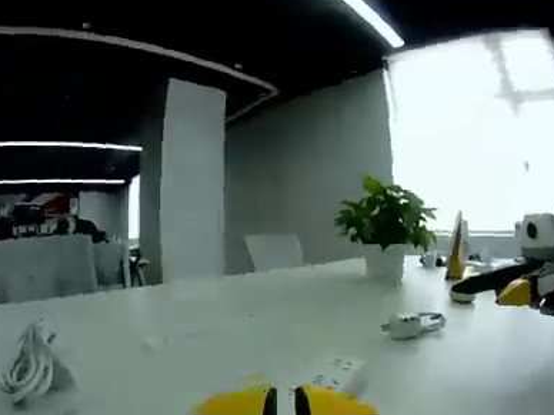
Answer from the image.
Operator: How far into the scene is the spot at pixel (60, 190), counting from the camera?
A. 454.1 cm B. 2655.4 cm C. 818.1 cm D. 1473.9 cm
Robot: A
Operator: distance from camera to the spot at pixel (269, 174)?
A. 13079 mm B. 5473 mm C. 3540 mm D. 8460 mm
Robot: C
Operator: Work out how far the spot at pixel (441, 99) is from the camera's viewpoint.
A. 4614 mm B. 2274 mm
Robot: B
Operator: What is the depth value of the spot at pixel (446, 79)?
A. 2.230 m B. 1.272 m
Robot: A
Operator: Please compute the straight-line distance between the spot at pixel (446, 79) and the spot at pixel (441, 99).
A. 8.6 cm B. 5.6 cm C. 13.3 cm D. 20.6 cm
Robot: D
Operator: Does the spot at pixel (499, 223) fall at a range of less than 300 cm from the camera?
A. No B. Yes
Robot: B
